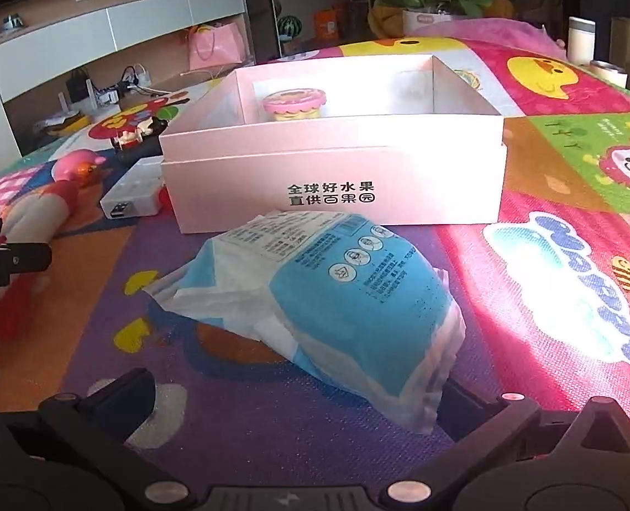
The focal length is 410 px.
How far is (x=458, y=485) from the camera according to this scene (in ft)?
0.193

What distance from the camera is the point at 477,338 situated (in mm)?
168

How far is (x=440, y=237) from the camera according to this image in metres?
0.229

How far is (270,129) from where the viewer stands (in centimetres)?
21.2

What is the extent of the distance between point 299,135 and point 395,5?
1.252m

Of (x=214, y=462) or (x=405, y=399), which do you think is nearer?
(x=405, y=399)

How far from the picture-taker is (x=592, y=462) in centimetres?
5.5

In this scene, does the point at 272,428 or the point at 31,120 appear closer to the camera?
the point at 272,428

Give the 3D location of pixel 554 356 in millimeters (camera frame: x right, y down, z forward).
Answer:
(106, 43, 155)

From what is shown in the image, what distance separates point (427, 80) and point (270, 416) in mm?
336

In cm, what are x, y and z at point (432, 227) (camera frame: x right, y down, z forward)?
(6.9, -1.7, 23.7)

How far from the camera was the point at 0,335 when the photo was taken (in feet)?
0.606

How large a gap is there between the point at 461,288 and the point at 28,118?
1703mm

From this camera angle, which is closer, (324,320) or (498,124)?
(324,320)

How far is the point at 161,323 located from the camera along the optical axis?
0.637 feet

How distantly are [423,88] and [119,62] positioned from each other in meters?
1.905

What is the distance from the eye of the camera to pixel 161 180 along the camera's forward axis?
290mm
